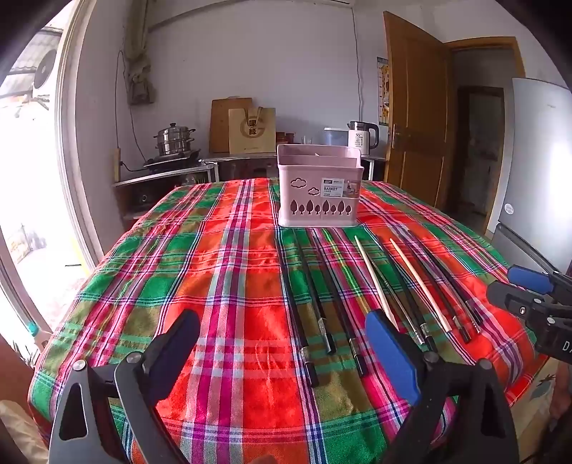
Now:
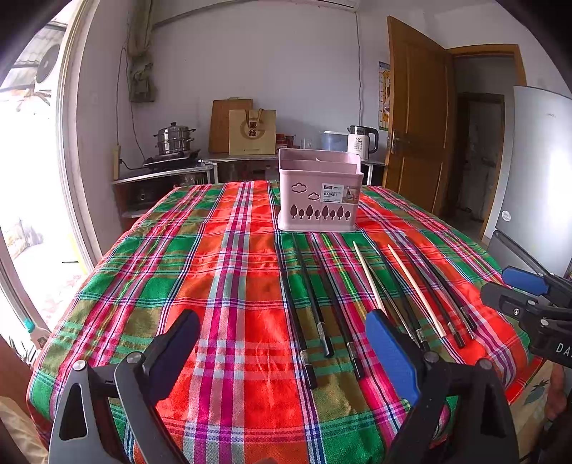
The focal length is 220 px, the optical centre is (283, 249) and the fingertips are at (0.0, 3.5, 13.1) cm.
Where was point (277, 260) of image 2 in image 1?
[277, 256]
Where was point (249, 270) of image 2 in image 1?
[249, 267]
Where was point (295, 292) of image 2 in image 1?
[296, 288]
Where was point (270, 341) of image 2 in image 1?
[270, 339]
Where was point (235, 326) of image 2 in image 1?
[234, 323]
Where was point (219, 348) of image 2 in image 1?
[218, 346]
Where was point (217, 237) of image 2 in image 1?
[217, 235]
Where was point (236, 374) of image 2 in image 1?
[235, 373]
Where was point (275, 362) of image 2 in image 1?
[275, 360]
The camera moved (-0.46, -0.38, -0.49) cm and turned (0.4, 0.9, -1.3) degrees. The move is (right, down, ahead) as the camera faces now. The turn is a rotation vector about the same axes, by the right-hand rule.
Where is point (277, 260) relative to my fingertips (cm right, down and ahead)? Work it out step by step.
Same point in image 1: (277, 256)
Lens distortion: small
Corrected for the turn = (277, 256) rotated by (-0.4, -0.9, 1.3) degrees = (273, 257)
Parallax in x = 273 - 277 = -4 px, too small to triangulate
Depth by eye ≈ 30.8 cm
Right of the camera = (x - centre x) × depth / focal length = (277 - 283) × 30.8 / 220 = -0.8 cm
Down from the camera = (y - centre y) × depth / focal length = (260 - 249) × 30.8 / 220 = 1.5 cm
From the fingertips = (right, down, depth) - fingertips = (-0.8, 1.5, 30.8) - (0.0, 3.5, 13.1) = (-0.8, -2.0, 17.7) cm
Between the fingers? no
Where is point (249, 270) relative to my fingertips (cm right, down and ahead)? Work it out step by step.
Same point in image 1: (249, 267)
Lens distortion: small
Corrected for the turn = (249, 267) rotated by (-0.4, -0.9, 1.3) degrees = (245, 268)
Parallax in x = 245 - 249 = -4 px, too small to triangulate
Depth by eye ≈ 28.6 cm
Right of the camera = (x - centre x) × depth / focal length = (249 - 283) × 28.6 / 220 = -4.4 cm
Down from the camera = (y - centre y) × depth / focal length = (270 - 249) × 28.6 / 220 = 2.7 cm
From the fingertips = (right, down, depth) - fingertips = (-4.4, 2.7, 28.6) - (0.0, 3.5, 13.1) = (-4.4, -0.8, 15.5) cm
Between the fingers? no
